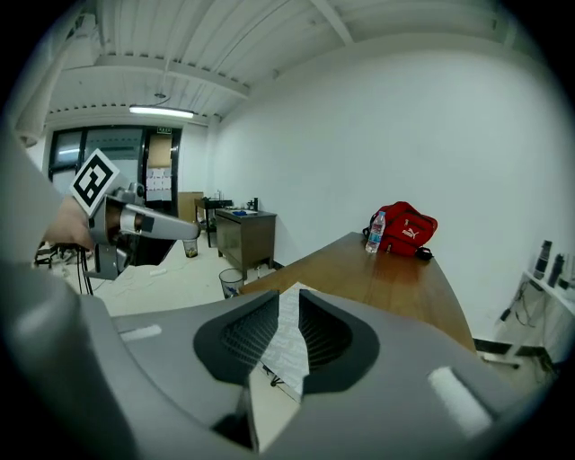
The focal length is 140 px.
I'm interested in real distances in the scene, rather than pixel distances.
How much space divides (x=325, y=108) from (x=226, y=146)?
81.79 inches

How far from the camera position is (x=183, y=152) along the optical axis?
2560 millimetres

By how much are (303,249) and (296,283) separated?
3.434 ft

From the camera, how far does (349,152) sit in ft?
3.174

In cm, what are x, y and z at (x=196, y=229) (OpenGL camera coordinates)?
(-12.6, -0.4, -16.7)

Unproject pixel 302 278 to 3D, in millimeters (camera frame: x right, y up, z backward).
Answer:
(44, -164, -406)

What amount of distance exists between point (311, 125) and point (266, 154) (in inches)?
27.11

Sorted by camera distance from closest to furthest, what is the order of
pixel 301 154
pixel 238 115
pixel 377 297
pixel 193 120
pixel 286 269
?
pixel 377 297 < pixel 286 269 < pixel 301 154 < pixel 238 115 < pixel 193 120

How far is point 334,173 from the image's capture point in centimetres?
108.0

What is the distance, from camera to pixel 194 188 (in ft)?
9.609

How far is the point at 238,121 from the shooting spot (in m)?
2.006

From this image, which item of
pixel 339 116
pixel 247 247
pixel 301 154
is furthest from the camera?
pixel 247 247

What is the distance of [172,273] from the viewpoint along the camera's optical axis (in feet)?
4.430

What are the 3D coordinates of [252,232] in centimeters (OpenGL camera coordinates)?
(-38.0, -6.3, -143.9)

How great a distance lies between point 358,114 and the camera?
0.844 m

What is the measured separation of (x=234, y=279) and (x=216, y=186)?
2355mm

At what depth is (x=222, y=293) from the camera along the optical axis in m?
1.237

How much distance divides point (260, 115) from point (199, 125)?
2.290 metres

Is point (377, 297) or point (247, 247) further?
point (247, 247)

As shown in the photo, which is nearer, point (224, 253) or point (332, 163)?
point (332, 163)

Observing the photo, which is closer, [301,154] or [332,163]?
[332,163]

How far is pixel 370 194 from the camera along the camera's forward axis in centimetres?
91.4

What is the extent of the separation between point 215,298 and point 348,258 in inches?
49.96
